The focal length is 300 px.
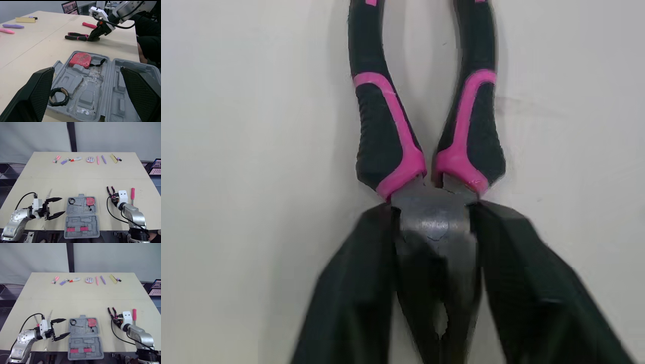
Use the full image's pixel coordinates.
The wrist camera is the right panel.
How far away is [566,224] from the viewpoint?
0.10 m

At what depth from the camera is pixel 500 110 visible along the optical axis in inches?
4.48

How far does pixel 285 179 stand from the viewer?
10.8 cm

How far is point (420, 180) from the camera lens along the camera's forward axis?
0.09m

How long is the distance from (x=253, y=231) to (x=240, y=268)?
13mm

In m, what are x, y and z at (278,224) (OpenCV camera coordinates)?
(-0.044, 0.015, 0.104)

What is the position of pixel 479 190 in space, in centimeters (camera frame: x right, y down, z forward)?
(2.3, 0.3, 9.0)

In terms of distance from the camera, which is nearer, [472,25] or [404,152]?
[404,152]

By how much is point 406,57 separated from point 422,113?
2.6 centimetres

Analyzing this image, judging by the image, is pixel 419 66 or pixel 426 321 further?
pixel 419 66

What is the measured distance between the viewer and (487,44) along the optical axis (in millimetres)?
109

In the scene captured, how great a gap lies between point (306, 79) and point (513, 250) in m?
0.10

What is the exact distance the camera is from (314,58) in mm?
123

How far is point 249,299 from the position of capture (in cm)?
9.6

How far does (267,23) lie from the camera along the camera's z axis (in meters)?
0.13

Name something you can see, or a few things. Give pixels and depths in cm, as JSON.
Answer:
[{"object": "black-and-pink-handled pliers", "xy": [430, 217], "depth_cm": 8.6}]

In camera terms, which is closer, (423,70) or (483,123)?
(483,123)
